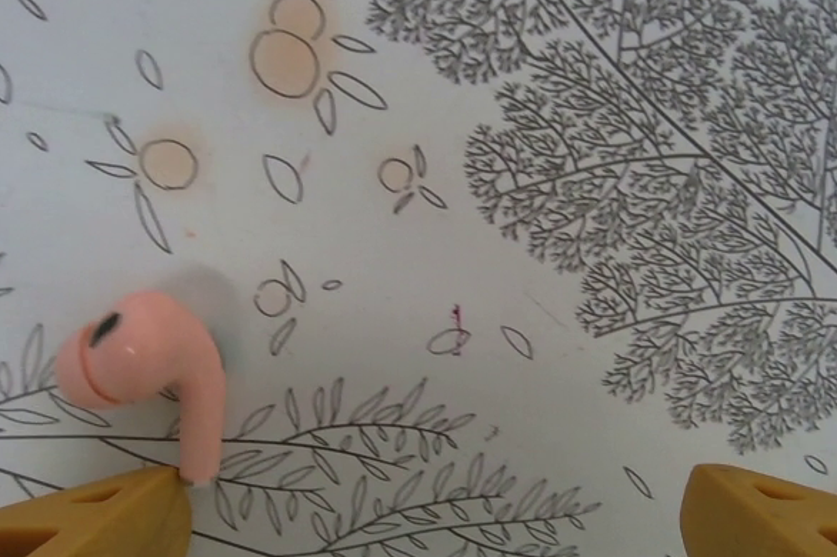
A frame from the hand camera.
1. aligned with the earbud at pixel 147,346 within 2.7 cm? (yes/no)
No.
